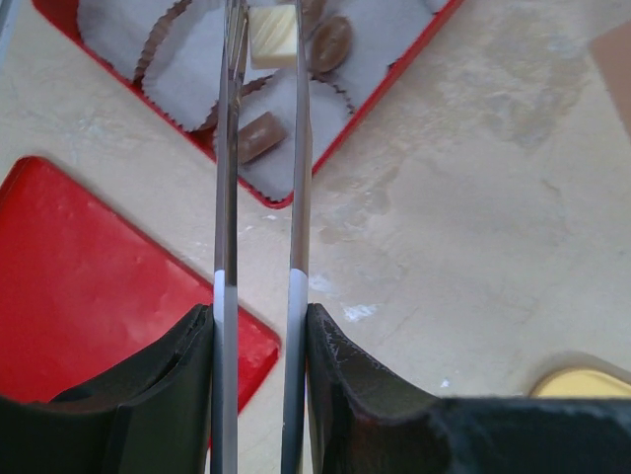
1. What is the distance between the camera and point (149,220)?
12.4in
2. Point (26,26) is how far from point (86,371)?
10.6in
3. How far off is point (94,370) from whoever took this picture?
13.0in
